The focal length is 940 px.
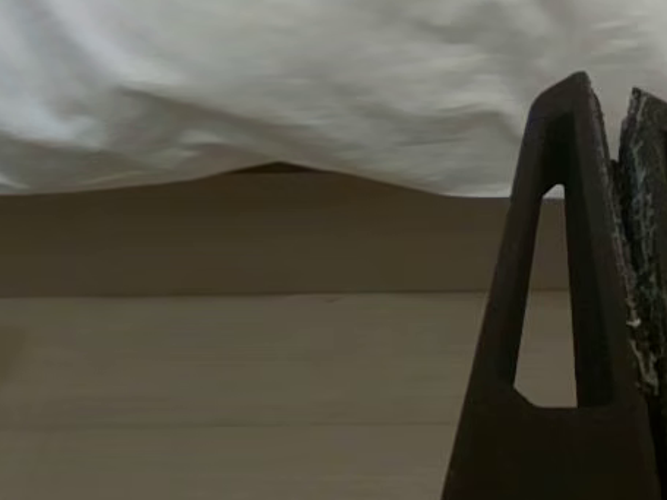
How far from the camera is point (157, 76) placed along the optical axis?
0.461 m

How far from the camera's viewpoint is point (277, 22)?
1.441 feet

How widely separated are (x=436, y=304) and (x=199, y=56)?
493mm

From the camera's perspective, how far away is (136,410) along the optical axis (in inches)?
35.41

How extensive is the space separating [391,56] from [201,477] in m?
0.509

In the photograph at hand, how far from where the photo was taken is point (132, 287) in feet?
3.152

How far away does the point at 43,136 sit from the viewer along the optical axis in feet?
1.629

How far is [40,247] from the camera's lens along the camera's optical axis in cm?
91.9

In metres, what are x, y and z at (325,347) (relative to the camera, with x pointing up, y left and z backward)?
(-0.087, 0.002, -0.898)

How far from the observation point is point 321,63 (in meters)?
0.449

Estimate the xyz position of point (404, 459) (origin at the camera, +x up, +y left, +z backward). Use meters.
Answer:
(-0.176, -0.064, -0.825)

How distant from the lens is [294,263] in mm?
894

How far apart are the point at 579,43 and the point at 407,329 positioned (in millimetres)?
494

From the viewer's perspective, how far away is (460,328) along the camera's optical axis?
34.72 inches

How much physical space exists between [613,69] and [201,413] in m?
0.561

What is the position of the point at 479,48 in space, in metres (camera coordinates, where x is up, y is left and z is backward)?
(0.096, -0.070, -0.447)
